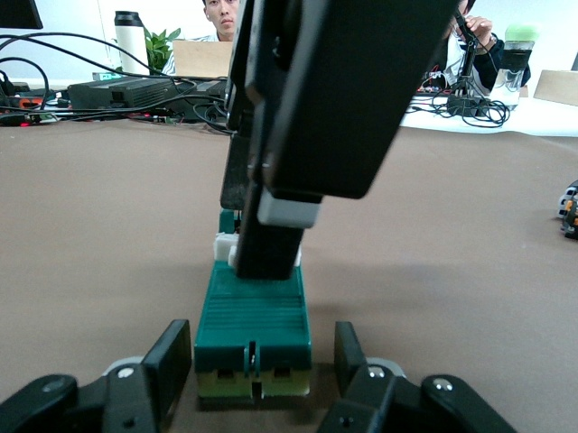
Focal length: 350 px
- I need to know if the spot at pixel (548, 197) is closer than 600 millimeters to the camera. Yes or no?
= yes
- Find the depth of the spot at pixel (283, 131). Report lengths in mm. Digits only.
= 101
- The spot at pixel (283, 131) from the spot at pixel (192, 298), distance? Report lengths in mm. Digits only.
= 127
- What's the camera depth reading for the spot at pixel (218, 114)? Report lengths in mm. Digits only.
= 607
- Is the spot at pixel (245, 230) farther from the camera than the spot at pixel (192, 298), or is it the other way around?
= spot at pixel (192, 298)
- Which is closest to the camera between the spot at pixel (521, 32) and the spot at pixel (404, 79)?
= spot at pixel (404, 79)
